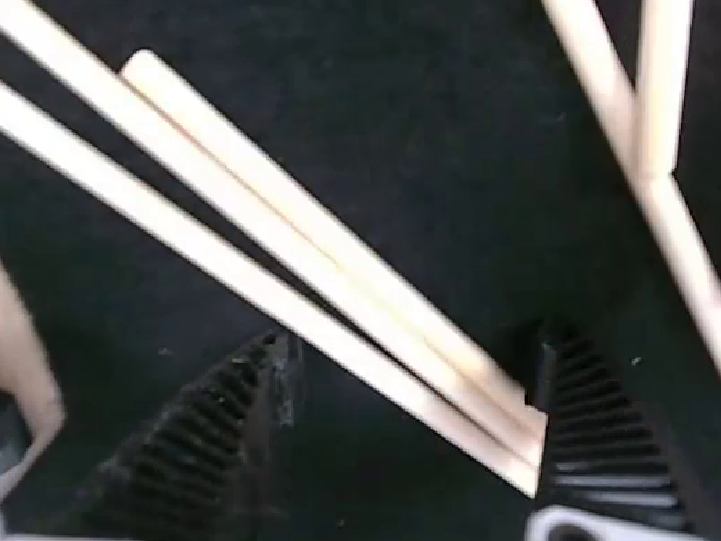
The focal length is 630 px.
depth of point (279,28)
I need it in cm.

Around 9.9 cm

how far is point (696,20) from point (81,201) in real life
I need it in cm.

Around 10.7 cm

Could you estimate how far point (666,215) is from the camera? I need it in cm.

Around 11.3 cm

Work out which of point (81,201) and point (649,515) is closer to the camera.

Point (649,515)

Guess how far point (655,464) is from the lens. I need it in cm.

Around 9.1 cm

